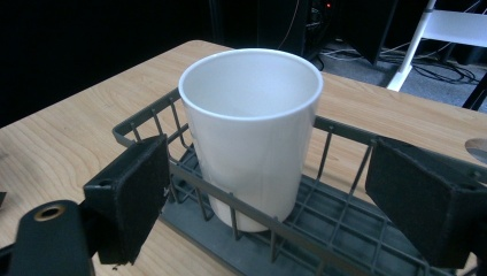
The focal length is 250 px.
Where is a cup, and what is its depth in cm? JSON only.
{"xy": [250, 89], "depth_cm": 16.9}
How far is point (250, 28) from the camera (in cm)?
149.1
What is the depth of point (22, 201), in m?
0.260
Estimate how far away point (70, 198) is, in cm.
26.0
